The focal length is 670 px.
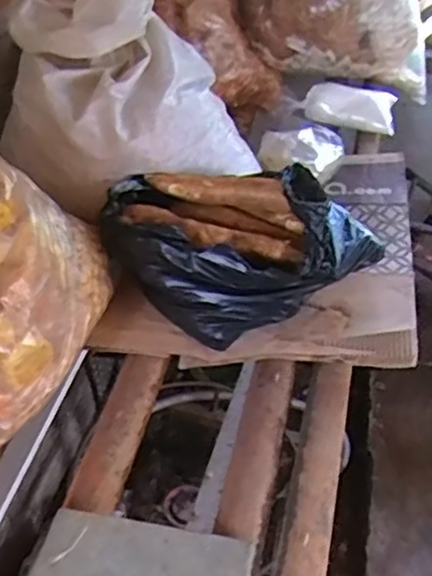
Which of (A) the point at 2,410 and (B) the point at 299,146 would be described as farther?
(B) the point at 299,146

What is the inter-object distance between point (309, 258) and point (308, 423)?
0.193m

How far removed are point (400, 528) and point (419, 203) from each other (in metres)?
0.803

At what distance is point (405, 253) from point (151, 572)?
539mm

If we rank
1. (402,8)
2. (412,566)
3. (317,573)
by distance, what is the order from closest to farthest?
(317,573) → (402,8) → (412,566)

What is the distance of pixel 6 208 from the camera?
697mm

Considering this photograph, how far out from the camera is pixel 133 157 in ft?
2.963

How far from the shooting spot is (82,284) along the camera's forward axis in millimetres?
791

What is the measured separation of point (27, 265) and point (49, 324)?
0.063 metres

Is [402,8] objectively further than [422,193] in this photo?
No

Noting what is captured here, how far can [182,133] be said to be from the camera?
0.926 metres

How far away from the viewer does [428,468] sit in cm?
174.1

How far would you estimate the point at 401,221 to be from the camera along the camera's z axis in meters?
0.971

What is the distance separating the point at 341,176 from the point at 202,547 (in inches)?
25.16

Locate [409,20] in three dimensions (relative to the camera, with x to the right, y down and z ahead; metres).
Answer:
(0.357, -0.494, 1.216)

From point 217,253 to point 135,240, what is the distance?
105mm

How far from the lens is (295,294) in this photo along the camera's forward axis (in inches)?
32.54

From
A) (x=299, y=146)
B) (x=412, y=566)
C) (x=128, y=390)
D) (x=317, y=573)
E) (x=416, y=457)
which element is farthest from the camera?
(x=416, y=457)

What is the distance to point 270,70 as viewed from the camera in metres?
1.337

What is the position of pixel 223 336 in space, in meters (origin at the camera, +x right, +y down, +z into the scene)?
(0.010, 0.060, 0.834)

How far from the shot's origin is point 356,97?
1.226 m

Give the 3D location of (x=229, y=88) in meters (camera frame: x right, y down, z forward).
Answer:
(0.026, -0.382, 1.272)

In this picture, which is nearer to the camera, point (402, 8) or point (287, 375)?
point (287, 375)
